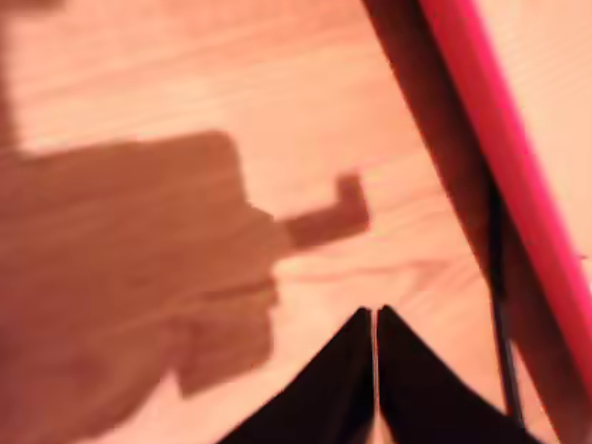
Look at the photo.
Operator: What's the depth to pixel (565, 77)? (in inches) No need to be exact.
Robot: The camera is 10 in from pixel (565, 77).
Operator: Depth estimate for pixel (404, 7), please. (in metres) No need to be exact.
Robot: Roughly 0.22 m from the viewpoint.
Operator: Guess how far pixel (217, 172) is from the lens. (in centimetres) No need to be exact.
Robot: 19 cm, roughly.
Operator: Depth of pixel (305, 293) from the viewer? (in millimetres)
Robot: I'd estimate 203 mm.
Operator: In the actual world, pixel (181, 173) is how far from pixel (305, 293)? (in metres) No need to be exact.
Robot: Roughly 0.05 m.
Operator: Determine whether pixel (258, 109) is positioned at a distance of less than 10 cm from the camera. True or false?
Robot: False
